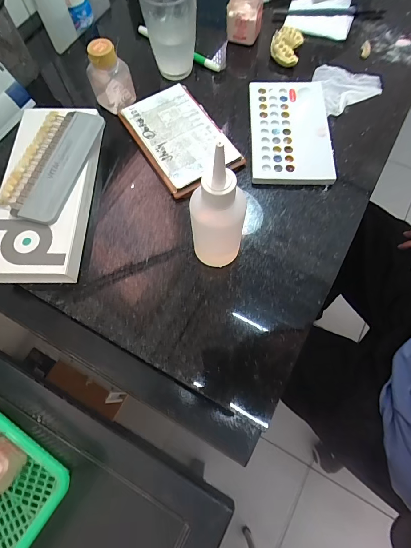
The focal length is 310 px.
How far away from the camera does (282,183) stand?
0.353 m

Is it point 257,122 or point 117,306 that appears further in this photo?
point 257,122

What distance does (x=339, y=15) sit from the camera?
0.451 m

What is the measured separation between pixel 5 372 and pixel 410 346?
56.8cm

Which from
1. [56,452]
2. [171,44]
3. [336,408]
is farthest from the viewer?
[336,408]

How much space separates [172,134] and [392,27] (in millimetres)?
370

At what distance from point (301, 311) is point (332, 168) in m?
0.168

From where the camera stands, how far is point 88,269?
0.326 m

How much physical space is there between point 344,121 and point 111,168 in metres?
0.299

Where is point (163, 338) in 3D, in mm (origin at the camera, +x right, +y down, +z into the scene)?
(-41, 63, 297)

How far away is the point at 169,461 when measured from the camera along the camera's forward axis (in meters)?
0.327

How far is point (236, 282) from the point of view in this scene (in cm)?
31.5

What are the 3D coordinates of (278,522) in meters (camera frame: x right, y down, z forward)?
(0.209, 0.709, 0.879)

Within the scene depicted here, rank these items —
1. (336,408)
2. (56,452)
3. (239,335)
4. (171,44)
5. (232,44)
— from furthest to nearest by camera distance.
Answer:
(336,408) → (232,44) → (171,44) → (56,452) → (239,335)

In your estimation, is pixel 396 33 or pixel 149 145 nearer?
pixel 149 145

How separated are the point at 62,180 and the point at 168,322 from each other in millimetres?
187

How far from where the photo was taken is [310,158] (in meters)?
0.355

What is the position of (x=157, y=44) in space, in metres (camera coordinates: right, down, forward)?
(-0.058, -0.277, 0.372)

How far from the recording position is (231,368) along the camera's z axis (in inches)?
11.27

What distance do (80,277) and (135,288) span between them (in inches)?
2.36

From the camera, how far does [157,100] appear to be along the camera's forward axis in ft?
1.285

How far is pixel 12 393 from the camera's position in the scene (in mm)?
349

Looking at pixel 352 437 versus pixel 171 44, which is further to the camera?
pixel 352 437
